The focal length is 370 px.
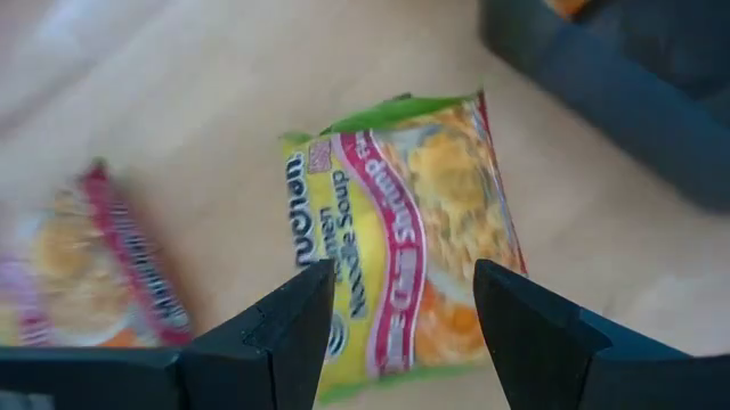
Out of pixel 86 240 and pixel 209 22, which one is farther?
pixel 209 22

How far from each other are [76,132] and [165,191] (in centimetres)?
9.2

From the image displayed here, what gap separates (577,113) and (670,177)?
2.29 inches

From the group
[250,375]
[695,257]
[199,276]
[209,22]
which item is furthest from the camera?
[209,22]

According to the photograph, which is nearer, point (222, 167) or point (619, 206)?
point (619, 206)

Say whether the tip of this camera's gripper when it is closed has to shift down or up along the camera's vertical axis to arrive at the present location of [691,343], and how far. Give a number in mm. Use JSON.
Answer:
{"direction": "down", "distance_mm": 49}

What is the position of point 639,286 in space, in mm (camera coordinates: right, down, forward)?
(143, 41, 193)

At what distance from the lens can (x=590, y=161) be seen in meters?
0.21

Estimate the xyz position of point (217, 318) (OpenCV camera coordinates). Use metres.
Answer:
(-0.092, 0.067, 0.224)

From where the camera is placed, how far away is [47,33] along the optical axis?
0.951 ft

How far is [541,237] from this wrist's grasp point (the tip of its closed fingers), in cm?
13.0

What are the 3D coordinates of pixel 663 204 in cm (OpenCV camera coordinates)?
(15.8, -0.2, 19.5)

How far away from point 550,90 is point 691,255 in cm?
11.5

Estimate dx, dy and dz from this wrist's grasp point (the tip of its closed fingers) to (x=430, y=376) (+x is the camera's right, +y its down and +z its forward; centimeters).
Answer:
(2.4, 7.3, 9.1)

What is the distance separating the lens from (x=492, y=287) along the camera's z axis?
91mm

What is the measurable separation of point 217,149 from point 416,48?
5.84 inches

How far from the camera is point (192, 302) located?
0.23m

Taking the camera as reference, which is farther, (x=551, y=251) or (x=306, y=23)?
(x=306, y=23)

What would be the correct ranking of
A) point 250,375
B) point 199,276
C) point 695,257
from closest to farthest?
point 250,375
point 695,257
point 199,276

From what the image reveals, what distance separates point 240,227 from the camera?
0.768 feet

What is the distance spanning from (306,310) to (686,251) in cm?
21.2

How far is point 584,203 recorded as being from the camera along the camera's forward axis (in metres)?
0.20

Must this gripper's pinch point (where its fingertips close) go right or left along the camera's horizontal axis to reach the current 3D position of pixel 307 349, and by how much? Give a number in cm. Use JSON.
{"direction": "left", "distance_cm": 2.3}

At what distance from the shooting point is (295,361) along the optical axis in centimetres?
7.0

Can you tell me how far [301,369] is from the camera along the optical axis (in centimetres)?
7.4

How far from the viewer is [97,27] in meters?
0.28
